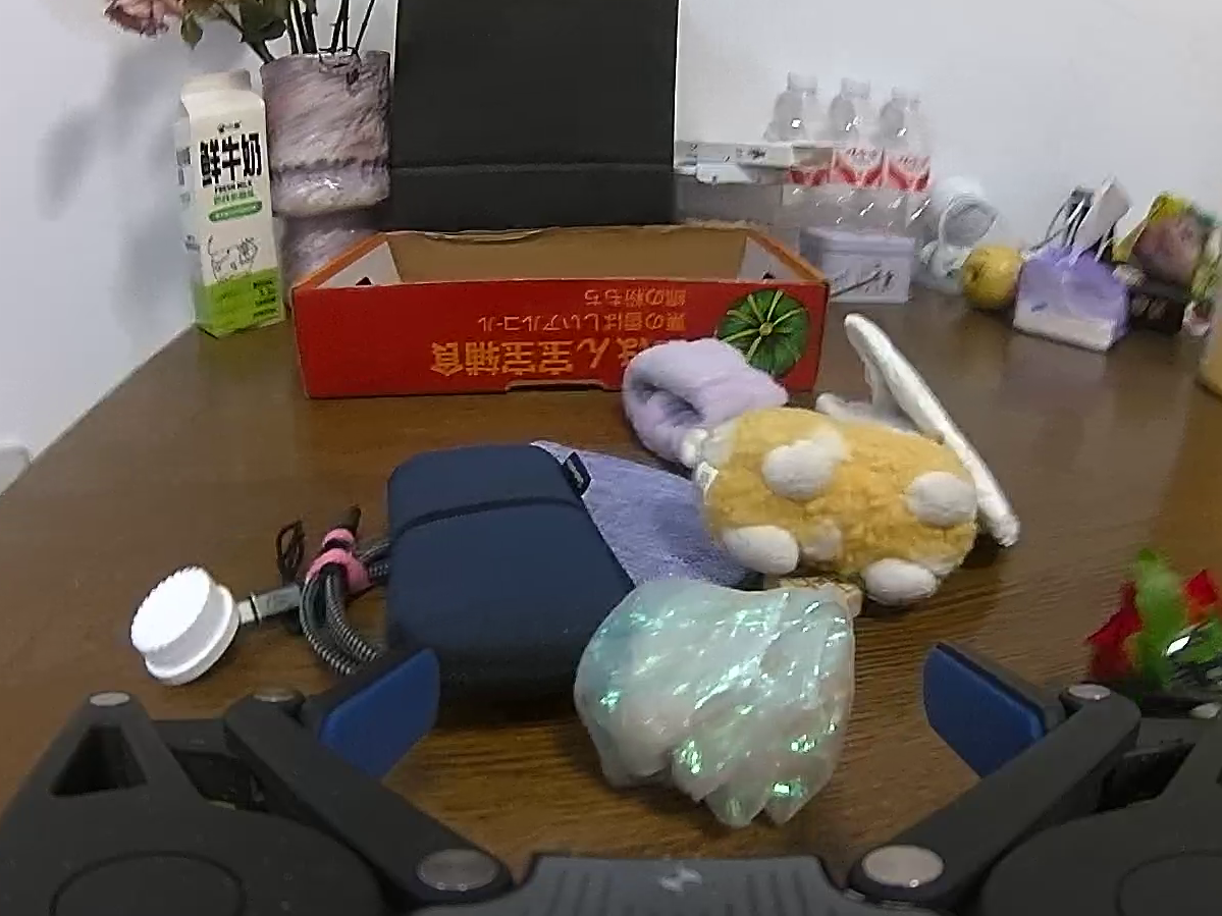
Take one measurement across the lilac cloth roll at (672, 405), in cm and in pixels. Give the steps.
True span ≈ 6.5 cm
Endpoints: (634, 432), (743, 357)
Apparent span = √((743 − 634)² + (432 − 357)²) = 132 px
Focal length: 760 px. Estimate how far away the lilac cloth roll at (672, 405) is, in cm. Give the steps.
Depth = focal length × true span / apparent span = 760 × 6.5 / 132 = 37.4 cm
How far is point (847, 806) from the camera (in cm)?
18.7
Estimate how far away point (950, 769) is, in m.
0.20
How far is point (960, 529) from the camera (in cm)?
25.1
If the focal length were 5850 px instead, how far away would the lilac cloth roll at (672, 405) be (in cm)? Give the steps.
Depth = focal length × true span / apparent span = 5850 × 6.5 / 132 = 288.1 cm
